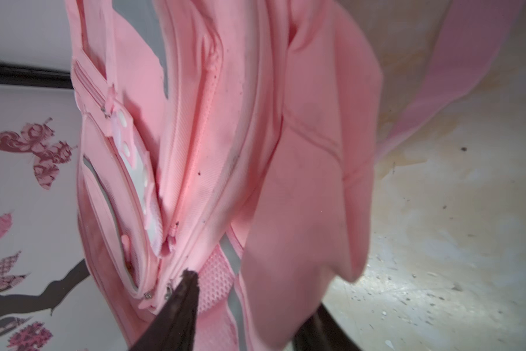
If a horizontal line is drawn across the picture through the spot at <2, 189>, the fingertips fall below it.
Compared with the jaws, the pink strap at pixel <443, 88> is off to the right.
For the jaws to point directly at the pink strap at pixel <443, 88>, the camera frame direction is up.
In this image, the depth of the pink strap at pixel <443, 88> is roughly 112 mm.
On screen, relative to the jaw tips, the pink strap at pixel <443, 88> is higher.
